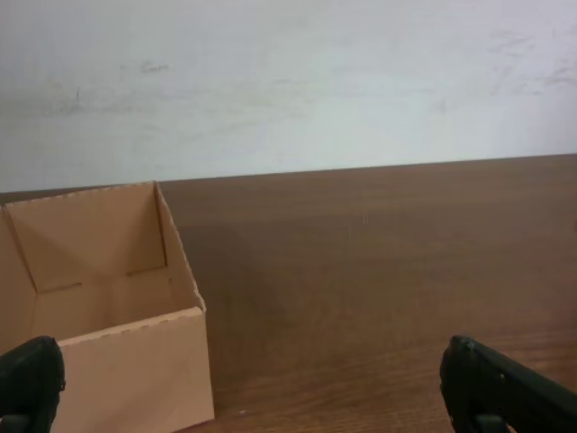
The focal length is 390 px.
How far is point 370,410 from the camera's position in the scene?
0.276 meters

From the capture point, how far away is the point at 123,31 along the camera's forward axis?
0.502 m

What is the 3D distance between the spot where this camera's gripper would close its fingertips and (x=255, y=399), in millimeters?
208

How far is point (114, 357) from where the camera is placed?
202 millimetres

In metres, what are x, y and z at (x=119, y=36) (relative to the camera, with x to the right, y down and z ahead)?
(-0.227, -0.241, 0.504)

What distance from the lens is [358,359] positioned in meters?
0.316

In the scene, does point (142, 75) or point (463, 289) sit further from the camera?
point (142, 75)

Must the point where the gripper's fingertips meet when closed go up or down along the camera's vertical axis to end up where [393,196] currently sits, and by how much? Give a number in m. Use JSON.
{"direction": "up", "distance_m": 0.063}

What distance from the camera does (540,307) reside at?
1.247 ft

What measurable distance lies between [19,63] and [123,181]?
20.8cm

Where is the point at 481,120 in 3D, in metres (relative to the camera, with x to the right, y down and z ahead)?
(0.326, -0.163, 0.689)

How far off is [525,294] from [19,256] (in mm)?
484

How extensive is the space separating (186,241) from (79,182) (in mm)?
253

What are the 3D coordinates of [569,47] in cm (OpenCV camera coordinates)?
(44.9, -27.2, 66.1)

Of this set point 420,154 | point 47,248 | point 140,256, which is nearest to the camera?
point 47,248

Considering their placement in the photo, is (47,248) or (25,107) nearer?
(47,248)

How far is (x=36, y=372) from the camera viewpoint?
0.080 m

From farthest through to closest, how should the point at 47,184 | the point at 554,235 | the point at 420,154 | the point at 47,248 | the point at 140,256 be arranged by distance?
the point at 420,154 → the point at 47,184 → the point at 554,235 → the point at 140,256 → the point at 47,248

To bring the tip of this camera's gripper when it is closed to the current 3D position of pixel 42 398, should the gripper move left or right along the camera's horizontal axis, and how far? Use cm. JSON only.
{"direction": "left", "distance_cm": 4.6}

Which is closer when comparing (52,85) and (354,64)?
(52,85)

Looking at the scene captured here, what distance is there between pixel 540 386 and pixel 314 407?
232mm

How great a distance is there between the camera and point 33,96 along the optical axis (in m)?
0.512

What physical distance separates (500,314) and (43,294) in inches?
16.99

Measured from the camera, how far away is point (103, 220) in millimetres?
358

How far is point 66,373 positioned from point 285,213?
0.358 meters

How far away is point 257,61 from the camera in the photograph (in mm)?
561

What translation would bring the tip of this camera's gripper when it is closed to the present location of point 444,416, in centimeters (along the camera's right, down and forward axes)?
(11.5, 10.4, 18.1)
